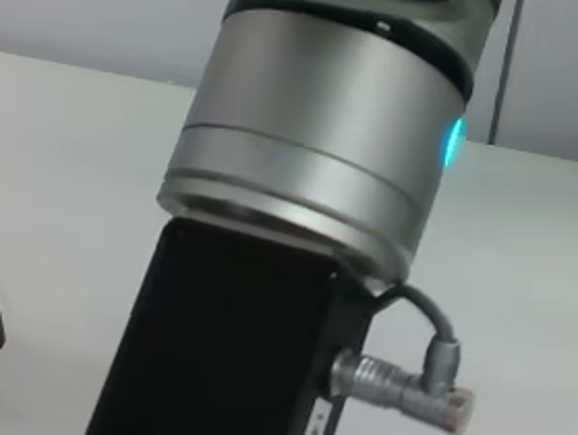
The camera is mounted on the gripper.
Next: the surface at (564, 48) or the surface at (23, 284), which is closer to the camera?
the surface at (23, 284)
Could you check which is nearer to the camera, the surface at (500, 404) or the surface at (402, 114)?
The surface at (402, 114), by the look of it.
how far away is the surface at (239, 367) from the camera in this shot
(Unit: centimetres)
It's roughly 21.2 cm from the lens.
